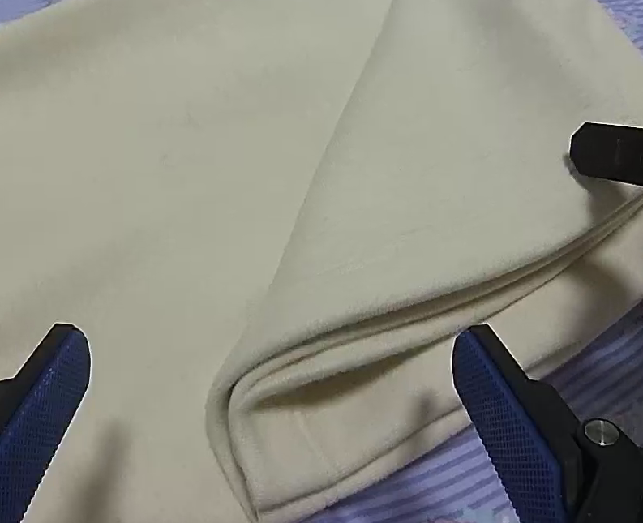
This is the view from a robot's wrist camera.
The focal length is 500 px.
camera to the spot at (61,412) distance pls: 95 millimeters
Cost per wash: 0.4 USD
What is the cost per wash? 0.4 USD
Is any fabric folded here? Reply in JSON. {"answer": "yes"}
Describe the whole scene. A cream-coloured piece of soft fabric lies partly folded over a purple striped cloth. Black gripper fingers with dark blue textured pads reach in from the lower left and lower right. Another black part pokes in from the right edge.
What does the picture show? It shows a folded cream fabric on a purple striped cloth, with black and blue gripper fingers at the edges.
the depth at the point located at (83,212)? 187 millimeters
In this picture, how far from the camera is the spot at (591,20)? 233 millimeters
